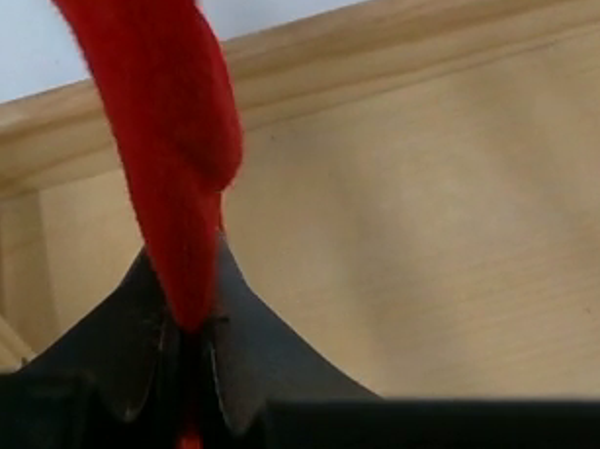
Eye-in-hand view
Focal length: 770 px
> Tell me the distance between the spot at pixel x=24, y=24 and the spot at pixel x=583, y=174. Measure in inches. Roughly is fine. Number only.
11
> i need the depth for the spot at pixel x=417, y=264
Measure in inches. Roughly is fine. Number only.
12
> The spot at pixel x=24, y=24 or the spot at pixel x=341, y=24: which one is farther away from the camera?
spot at pixel x=24, y=24
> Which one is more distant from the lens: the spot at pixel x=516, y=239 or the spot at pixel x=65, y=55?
spot at pixel x=65, y=55
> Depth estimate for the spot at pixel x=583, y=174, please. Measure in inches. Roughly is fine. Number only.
13
